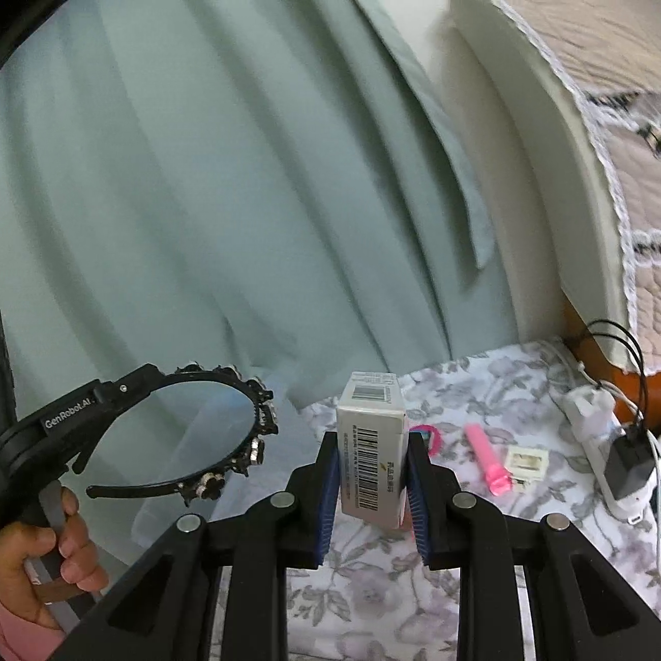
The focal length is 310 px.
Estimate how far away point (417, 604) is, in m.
0.250
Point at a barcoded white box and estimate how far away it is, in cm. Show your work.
Pixel: (374, 448)
Edge pixels: (339, 451), (407, 451)
Size in pixels = 407 − 339 = 68 px
Real size ≈ 2.4 cm
Depth = focal length × real size ÷ size in pixels = 310 × 2.4 ÷ 68 = 10.9 cm
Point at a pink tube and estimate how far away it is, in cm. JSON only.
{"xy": [488, 459], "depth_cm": 33.5}
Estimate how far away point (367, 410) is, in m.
0.102
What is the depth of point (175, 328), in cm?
49.3
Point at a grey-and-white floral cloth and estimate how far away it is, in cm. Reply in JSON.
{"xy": [470, 402], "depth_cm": 45.6}
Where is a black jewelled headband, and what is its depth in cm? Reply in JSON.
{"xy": [201, 432], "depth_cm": 47.3}
